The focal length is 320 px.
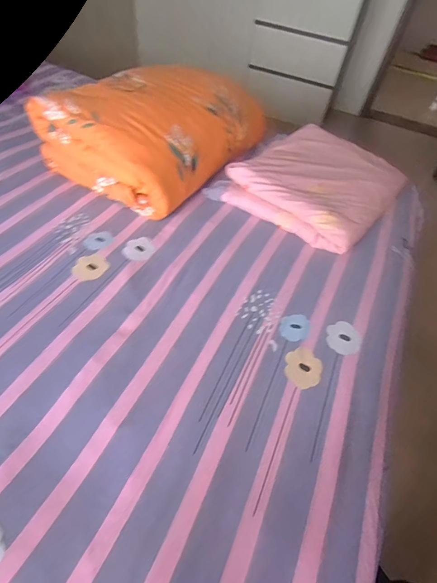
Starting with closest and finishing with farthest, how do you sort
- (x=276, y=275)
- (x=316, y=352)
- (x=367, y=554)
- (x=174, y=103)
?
(x=367, y=554) → (x=316, y=352) → (x=276, y=275) → (x=174, y=103)

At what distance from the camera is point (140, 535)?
1.571ft

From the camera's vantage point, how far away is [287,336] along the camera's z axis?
73.0cm

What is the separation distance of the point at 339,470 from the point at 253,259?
0.522m

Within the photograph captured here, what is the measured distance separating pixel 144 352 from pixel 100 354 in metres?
0.088

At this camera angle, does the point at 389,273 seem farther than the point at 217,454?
Yes

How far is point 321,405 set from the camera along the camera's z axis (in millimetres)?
636

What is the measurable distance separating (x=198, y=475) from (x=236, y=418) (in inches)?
4.60

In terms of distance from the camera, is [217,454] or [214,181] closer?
[217,454]

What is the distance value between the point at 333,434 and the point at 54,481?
0.490m

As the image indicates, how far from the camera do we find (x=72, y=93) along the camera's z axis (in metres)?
0.921

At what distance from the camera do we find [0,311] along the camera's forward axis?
835mm

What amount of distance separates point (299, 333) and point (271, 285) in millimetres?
155

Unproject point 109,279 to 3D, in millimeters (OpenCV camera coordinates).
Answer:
(-268, -31, 795)

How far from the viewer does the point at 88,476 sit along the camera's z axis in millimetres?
523

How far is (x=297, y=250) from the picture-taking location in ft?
3.031

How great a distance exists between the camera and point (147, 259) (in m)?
0.835

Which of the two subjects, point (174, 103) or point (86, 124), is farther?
point (174, 103)

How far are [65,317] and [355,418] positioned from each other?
25.69 inches

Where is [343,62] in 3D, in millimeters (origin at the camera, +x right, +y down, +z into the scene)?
(880, -1610, 2281)

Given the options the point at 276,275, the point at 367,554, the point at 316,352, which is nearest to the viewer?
the point at 367,554

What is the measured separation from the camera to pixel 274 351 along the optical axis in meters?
0.702

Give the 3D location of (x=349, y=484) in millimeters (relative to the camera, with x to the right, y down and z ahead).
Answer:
(229, 338, 568)
